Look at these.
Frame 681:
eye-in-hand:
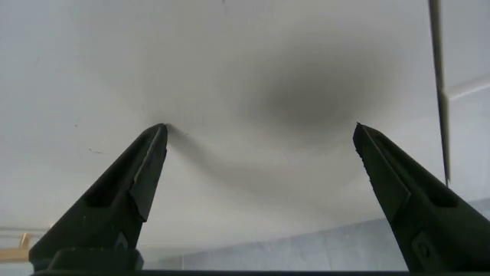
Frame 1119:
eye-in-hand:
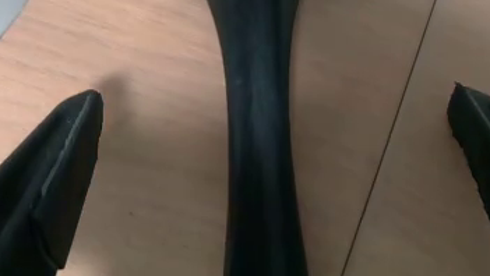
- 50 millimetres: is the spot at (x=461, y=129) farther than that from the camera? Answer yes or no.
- Yes.
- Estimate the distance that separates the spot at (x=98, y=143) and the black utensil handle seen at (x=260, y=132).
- 44 millimetres.
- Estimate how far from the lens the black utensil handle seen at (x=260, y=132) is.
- 121 millimetres.
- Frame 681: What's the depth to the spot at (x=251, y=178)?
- 199 millimetres.
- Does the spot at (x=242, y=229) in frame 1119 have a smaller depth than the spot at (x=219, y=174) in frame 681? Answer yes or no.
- Yes.
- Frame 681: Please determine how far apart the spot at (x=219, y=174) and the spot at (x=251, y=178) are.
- 27 millimetres.
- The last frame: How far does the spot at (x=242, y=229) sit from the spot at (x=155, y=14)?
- 72 millimetres.
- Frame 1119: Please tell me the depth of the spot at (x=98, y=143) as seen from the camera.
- 123 millimetres.
